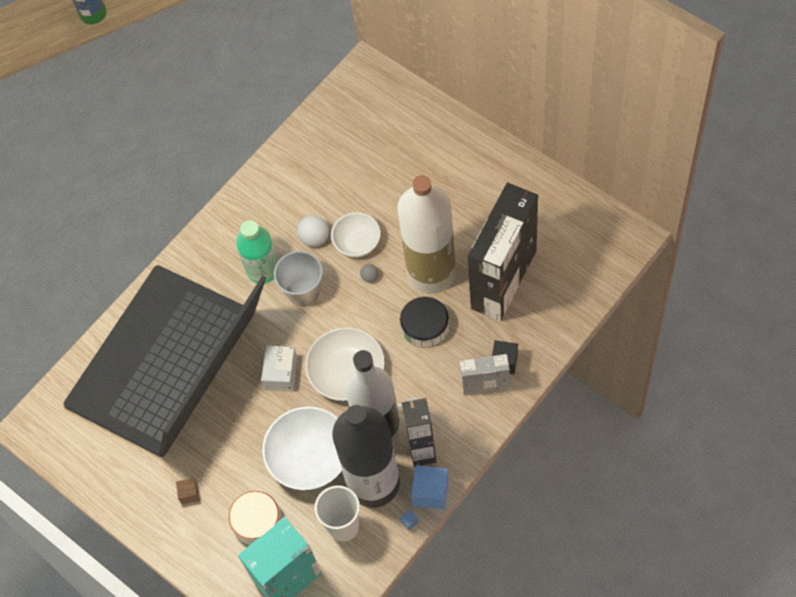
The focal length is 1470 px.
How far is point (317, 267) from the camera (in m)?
2.57
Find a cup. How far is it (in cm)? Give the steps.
Pixel: (299, 277)
Edges: (298, 251), (298, 305)
Size in pixels = 305 - 251 = 54 px
Physical size ≈ 9.5 cm
Distance from the camera = focal length · physical size / size in pixels = 1470 · 9.5 / 54 = 258.6 cm
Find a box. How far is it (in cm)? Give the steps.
Pixel: (485, 374)
Edges: (461, 378), (508, 371)
Size in pixels = √((508 - 461)² + (378 - 371)²) = 48 px
Physical size ≈ 8.0 cm
Distance from the camera = focal length · physical size / size in pixels = 1470 · 8.0 / 48 = 245.0 cm
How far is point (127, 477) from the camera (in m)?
2.49
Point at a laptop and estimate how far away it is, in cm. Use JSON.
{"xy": [160, 359], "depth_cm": 256.8}
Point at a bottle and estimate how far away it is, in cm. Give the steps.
Pixel: (427, 236)
Edges: (401, 237), (453, 230)
Size in pixels = √((453 - 401)² + (237 - 230)²) = 52 px
Physical size ≈ 8.7 cm
Distance from the camera = focal length · physical size / size in pixels = 1470 · 8.7 / 52 = 245.9 cm
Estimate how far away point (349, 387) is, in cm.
231.2
